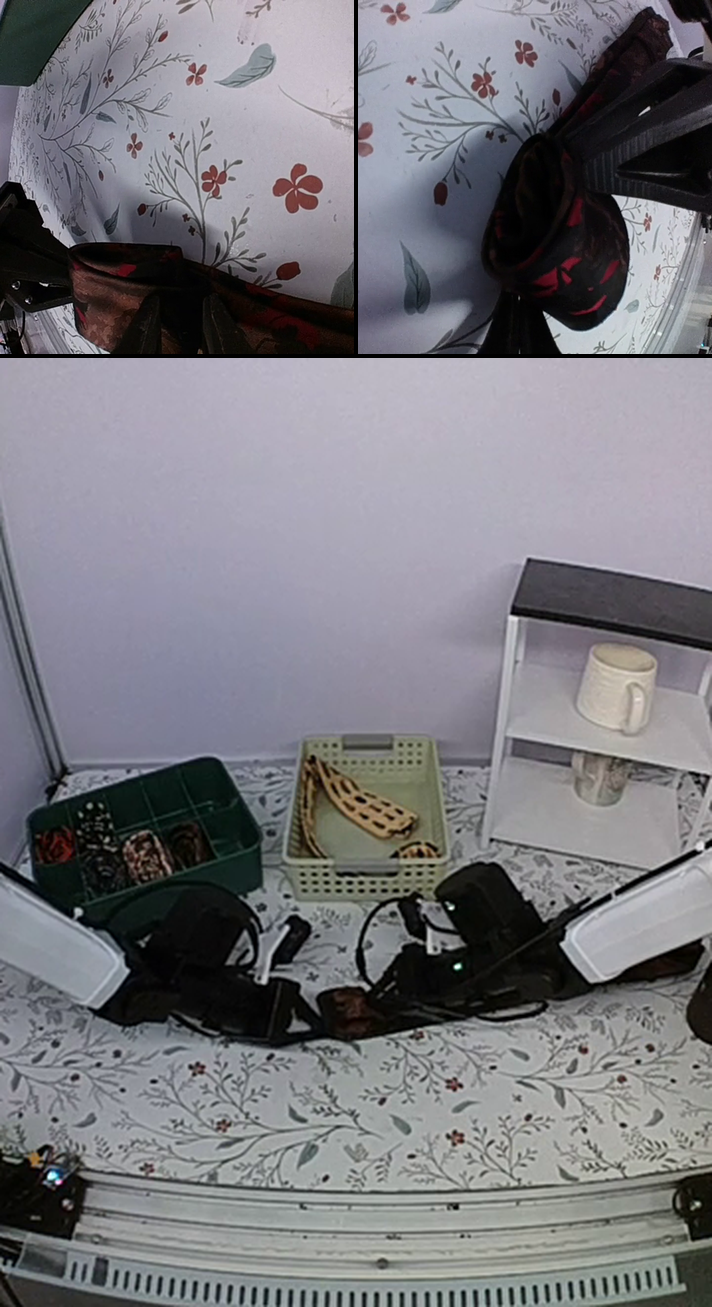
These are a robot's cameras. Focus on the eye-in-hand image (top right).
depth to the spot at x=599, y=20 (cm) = 19
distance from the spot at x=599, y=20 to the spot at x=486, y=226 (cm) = 20
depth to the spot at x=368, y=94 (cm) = 7
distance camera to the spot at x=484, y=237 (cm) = 10
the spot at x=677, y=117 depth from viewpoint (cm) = 8
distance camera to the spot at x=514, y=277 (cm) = 7
